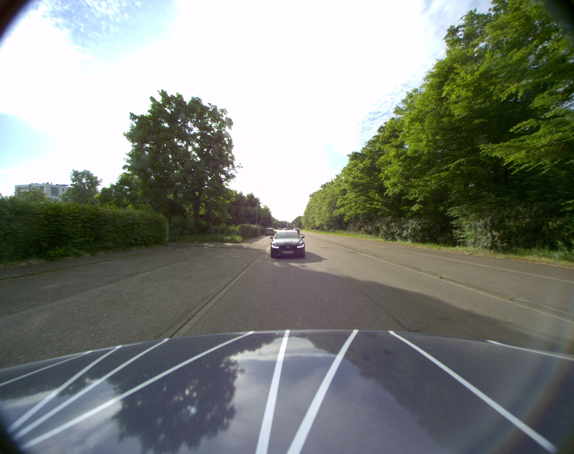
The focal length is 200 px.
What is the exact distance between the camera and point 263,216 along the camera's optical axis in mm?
55883

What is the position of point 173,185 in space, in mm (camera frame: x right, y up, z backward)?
(-10032, 3842, -17721)

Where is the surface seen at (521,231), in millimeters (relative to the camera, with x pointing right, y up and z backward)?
(9965, -79, -8597)

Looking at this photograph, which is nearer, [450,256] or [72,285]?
[72,285]

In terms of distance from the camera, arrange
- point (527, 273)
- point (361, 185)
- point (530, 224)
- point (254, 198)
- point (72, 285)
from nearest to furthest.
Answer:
point (72, 285) → point (527, 273) → point (530, 224) → point (361, 185) → point (254, 198)

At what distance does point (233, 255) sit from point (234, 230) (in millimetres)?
10067

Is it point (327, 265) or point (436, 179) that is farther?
point (436, 179)

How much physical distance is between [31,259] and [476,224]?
19069mm

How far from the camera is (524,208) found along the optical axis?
10098mm

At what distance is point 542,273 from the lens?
7329 millimetres

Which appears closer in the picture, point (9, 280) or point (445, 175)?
point (9, 280)

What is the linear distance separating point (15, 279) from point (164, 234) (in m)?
8.56

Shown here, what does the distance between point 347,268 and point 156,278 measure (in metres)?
7.76

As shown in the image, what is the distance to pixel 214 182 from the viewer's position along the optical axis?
19.7 metres

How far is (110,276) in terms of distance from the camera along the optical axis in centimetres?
652

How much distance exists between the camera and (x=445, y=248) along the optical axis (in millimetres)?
14353

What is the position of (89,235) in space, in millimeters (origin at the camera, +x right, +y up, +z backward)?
(-8651, -289, -8769)

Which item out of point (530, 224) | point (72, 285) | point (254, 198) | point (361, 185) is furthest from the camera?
point (254, 198)

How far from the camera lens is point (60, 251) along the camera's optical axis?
7.98 metres

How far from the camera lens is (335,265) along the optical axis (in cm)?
1042

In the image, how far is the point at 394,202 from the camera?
22.8 metres

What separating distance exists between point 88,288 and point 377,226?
2607 centimetres

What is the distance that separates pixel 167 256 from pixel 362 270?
9.85 meters
